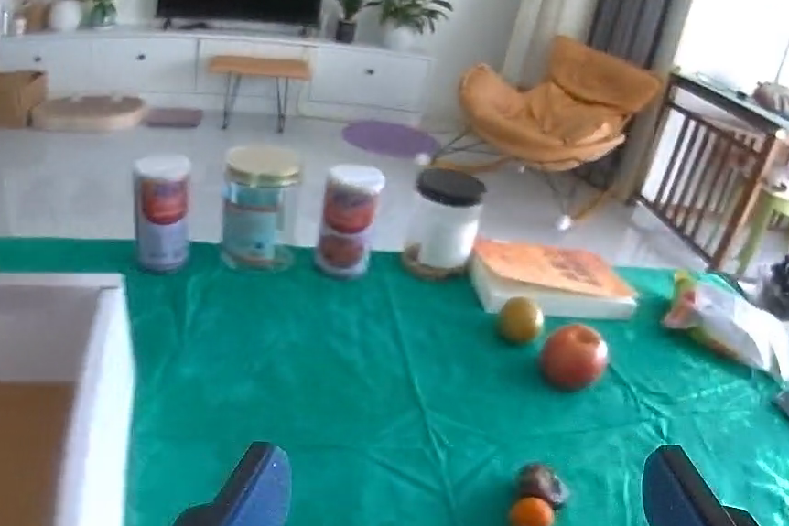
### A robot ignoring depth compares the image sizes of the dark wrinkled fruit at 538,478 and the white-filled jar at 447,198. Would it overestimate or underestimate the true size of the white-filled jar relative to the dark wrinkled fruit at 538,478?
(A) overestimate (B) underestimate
(B) underestimate

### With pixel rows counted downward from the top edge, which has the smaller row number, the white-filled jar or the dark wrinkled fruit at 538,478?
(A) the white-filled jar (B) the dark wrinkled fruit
(A) the white-filled jar

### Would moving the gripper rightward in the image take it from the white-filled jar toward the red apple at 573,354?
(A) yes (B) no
(A) yes

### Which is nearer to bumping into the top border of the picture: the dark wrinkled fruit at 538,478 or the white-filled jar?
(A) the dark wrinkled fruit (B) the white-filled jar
(B) the white-filled jar

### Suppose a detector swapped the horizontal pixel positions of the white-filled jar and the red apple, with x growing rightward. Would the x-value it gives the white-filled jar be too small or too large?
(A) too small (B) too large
(B) too large

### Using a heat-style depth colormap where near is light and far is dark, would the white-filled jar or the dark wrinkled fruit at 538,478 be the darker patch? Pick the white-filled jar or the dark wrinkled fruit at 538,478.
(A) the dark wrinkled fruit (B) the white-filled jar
(B) the white-filled jar

